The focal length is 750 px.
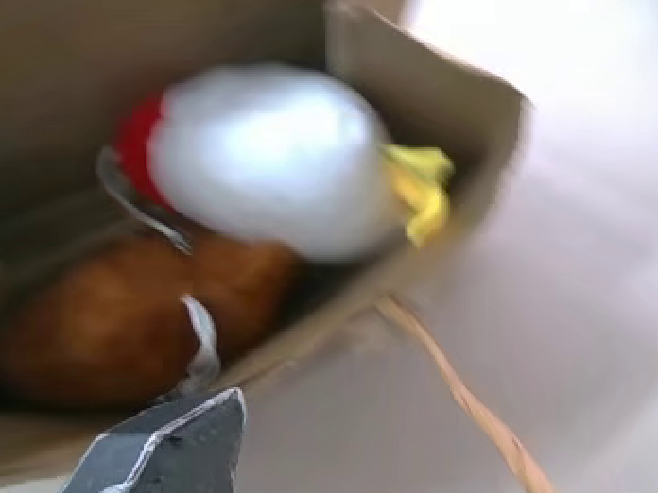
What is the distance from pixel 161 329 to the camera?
24.8 centimetres

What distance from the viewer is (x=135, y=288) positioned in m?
0.250

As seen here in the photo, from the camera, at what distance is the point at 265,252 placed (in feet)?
0.823

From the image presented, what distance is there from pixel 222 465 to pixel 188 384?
0.520ft

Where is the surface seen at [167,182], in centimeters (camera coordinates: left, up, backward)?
(5.2, 2.0, -25.6)

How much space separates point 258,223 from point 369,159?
0.042 m

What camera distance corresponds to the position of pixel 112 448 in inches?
2.93

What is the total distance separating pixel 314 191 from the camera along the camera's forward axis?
23.6 centimetres

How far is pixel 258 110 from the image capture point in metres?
0.247

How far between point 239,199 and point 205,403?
0.516 ft

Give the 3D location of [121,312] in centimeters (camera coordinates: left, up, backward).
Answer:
(6.5, -2.2, -24.7)

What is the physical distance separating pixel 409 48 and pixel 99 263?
0.123 m

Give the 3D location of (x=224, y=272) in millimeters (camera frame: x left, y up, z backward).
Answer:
(34, -9, -250)

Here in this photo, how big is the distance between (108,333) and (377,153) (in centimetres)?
10.2

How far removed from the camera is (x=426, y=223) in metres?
0.224

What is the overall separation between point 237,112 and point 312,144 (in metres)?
0.029

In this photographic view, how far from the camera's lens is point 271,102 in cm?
24.7

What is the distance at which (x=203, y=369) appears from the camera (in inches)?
9.59
